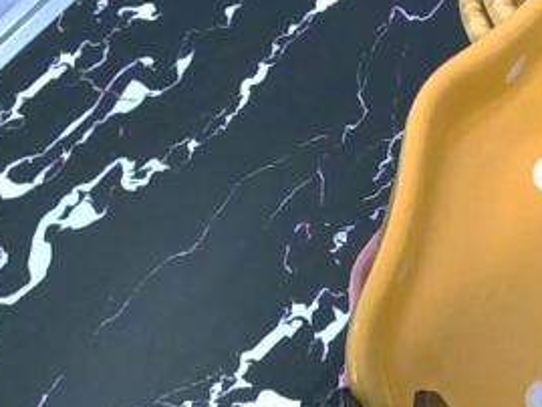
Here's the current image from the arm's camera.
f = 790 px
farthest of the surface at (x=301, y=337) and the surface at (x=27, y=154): surface at (x=27, y=154)
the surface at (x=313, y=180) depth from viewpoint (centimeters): 34.5
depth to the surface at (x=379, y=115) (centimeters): 34.6
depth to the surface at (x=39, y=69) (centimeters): 42.9
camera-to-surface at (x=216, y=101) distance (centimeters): 38.1
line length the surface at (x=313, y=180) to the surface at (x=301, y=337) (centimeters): 7.0
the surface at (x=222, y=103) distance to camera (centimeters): 37.9
